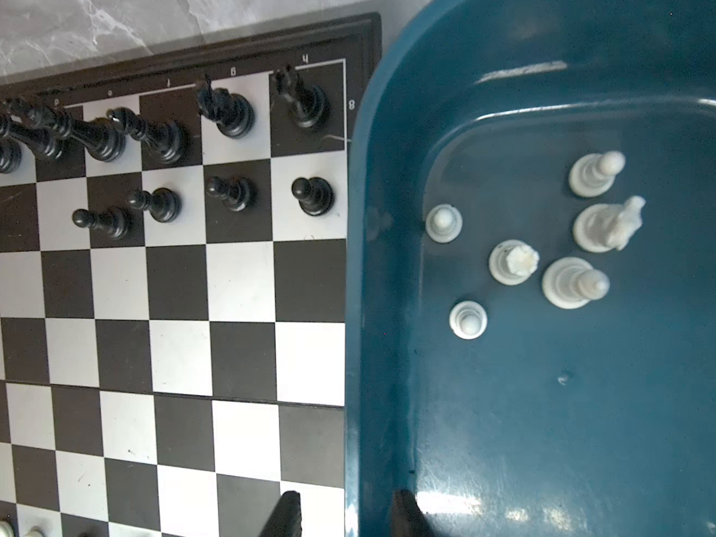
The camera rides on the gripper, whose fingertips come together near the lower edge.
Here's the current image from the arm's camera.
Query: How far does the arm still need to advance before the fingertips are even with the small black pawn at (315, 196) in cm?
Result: 9.2
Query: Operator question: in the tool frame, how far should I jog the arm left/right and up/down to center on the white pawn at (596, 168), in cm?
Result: 9.6 right, 6.6 up
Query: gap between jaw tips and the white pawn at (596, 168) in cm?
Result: 14.2
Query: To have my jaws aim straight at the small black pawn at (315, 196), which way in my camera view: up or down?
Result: up
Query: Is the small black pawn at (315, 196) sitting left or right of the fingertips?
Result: left
